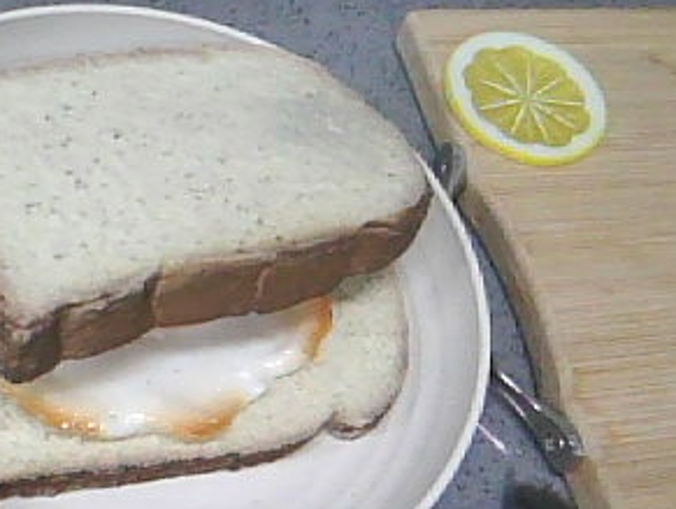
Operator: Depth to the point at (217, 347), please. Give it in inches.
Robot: The camera is 12 in from the point at (217, 347).
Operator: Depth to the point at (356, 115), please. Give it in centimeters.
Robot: About 34 cm from the camera.
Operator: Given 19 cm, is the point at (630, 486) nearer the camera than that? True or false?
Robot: false
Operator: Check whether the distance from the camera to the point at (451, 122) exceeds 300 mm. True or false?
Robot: true
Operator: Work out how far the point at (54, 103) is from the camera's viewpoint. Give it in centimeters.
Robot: 31 cm.
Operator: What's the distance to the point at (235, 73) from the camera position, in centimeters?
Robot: The depth is 35 cm.
